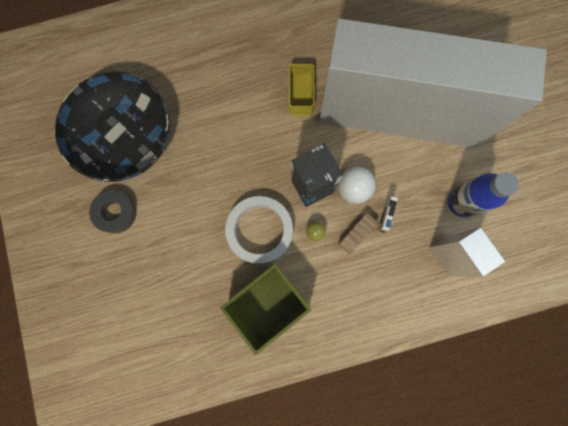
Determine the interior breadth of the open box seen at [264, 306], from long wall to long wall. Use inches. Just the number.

2.8

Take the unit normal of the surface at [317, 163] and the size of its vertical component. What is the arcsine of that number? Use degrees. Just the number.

90

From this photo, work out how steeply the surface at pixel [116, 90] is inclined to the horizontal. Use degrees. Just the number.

41

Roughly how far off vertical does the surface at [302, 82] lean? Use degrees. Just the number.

90

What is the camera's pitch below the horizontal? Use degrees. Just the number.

81

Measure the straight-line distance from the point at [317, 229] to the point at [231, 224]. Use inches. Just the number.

5.2

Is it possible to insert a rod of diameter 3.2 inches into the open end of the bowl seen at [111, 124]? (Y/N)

Y

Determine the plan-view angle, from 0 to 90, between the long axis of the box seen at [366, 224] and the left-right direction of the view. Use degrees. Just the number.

48

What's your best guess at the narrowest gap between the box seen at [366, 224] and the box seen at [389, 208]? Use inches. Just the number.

0.2

